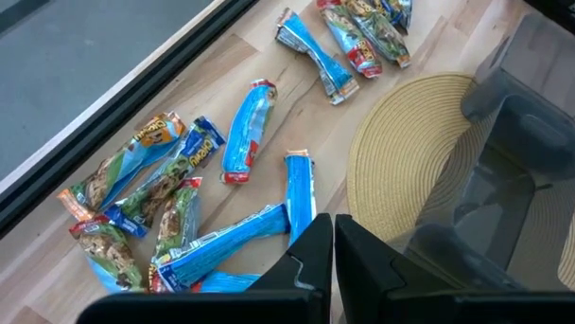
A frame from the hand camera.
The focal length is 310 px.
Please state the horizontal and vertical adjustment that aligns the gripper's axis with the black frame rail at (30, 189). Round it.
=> 26 centimetres left; 5 centimetres down
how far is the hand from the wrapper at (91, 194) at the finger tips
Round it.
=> about 27 centimetres
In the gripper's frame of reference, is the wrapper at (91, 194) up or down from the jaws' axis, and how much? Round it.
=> 6 centimetres down
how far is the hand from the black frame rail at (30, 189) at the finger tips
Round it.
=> about 31 centimetres
